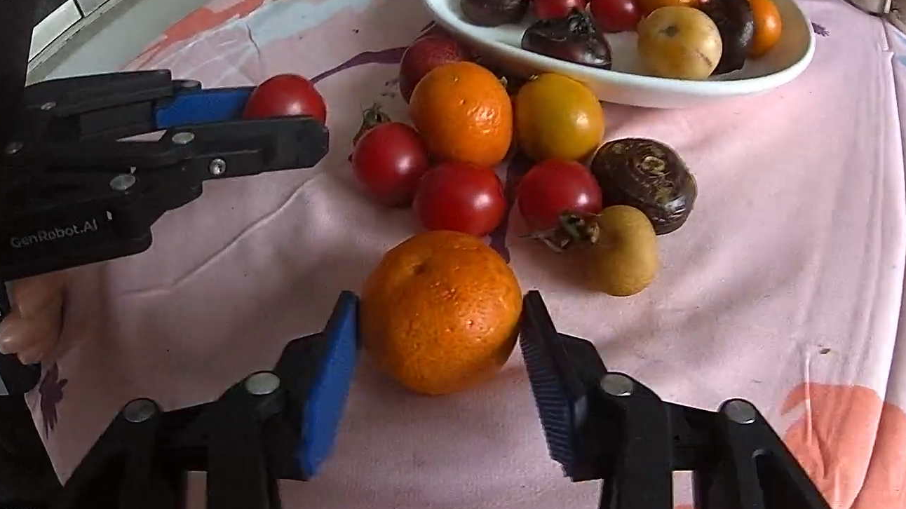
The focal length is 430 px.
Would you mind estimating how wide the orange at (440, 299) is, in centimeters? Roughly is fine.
4
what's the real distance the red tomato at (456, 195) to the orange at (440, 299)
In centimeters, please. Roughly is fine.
5
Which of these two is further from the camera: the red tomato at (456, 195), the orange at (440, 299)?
red tomato
